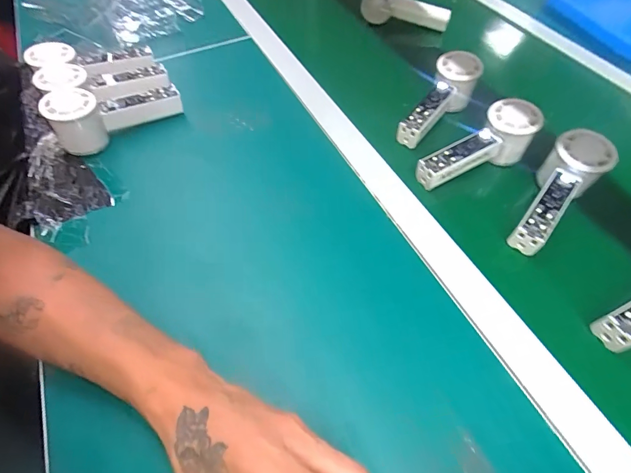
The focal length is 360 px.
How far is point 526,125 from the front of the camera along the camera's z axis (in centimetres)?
40.0

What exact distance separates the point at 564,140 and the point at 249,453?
43.5 centimetres

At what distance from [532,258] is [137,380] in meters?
0.377

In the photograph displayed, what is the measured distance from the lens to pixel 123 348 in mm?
259

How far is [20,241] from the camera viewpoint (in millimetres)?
300

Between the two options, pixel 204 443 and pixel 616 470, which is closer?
pixel 204 443

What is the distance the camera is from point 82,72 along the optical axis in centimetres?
44.1

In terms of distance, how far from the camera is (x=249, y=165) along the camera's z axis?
50.2 cm

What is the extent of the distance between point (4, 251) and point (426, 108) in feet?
1.499

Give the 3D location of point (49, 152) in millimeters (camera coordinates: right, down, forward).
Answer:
(-327, -104, 442)

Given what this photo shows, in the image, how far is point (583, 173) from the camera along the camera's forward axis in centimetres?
38.0

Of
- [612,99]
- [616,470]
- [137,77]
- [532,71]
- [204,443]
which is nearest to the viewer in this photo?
[204,443]

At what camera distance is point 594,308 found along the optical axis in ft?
1.129

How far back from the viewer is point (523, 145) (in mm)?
424

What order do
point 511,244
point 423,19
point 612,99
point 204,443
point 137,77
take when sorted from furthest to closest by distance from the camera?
point 612,99, point 423,19, point 137,77, point 511,244, point 204,443

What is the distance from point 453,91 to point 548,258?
23.8 centimetres

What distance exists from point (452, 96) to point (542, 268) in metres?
0.241

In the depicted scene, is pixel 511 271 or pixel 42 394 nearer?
pixel 42 394

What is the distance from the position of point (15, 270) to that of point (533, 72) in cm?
120.8

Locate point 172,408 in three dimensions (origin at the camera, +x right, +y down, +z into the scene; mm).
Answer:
(-94, 114, 241)

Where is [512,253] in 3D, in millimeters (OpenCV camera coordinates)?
(210, 18, 381)

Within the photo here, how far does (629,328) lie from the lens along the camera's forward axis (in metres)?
0.299

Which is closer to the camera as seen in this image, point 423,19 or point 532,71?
point 423,19
